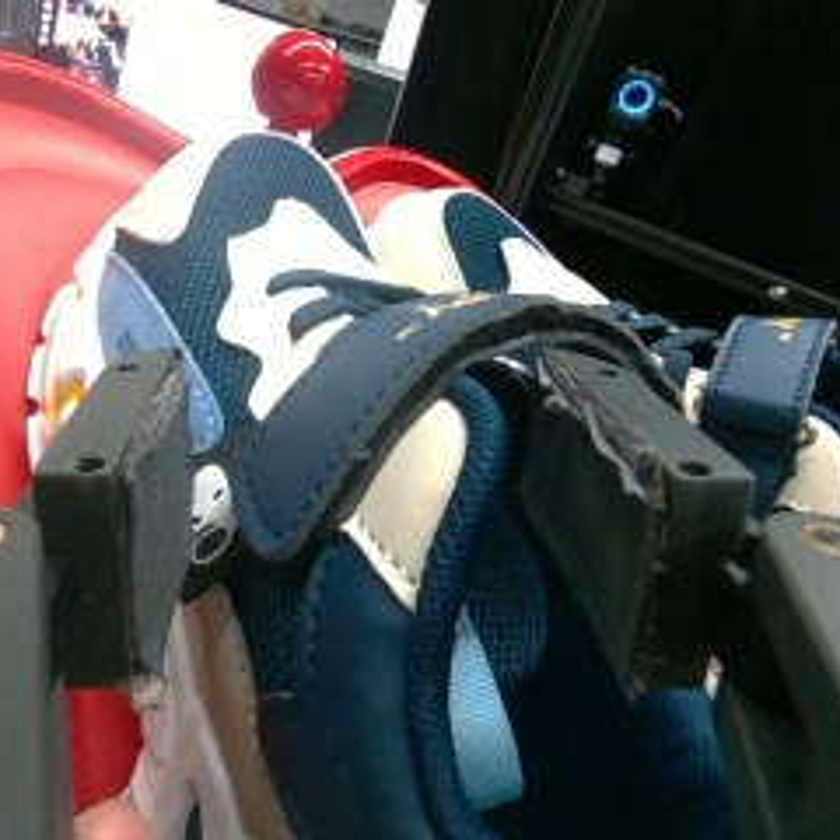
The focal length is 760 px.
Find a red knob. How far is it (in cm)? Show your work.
Location: (299, 82)
Opposite edges: (253, 67), (343, 97)
Span in the image = √((343 − 253)² + (97 − 67)²) = 95 px
Actual span ≈ 3.1 cm
Depth = focal length × actual span / span in the image = 760 × 3.1 / 95 = 24.8 cm
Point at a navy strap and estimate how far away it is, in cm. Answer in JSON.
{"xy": [393, 383], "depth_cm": 8.9}
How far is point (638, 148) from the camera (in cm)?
134.0
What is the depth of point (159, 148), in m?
0.245
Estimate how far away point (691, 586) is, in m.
0.075
